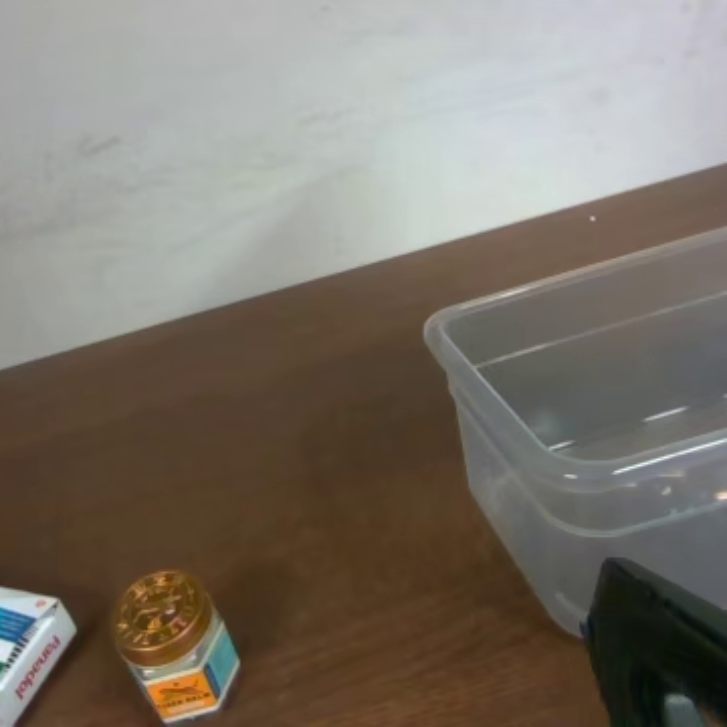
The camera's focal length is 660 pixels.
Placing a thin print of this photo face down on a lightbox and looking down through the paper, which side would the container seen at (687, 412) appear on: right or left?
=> left
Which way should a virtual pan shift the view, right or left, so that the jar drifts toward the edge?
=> right
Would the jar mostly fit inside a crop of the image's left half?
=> yes
